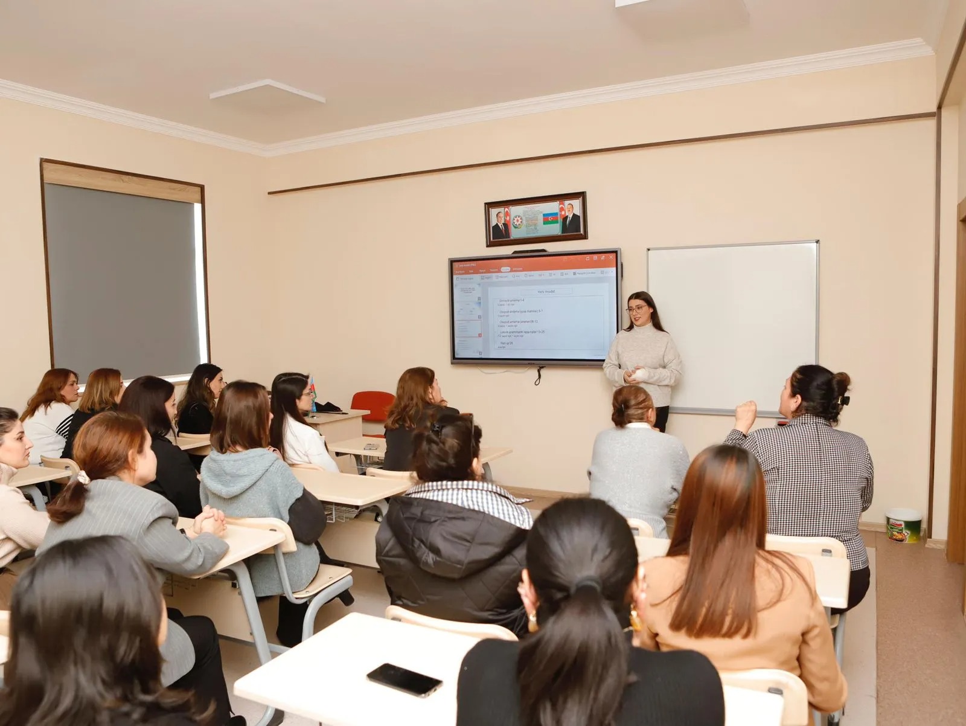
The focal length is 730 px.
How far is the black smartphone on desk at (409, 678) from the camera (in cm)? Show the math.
Endpoints: (372, 670), (435, 690)
Actual span ≈ 13.4 cm
Span in the image = sqrt((435 - 372)^2 + (690 - 670)^2) = 66 px
Distance = focal length * actual span / span in the image = 730 * 13.4 / 66 = 148.2 cm
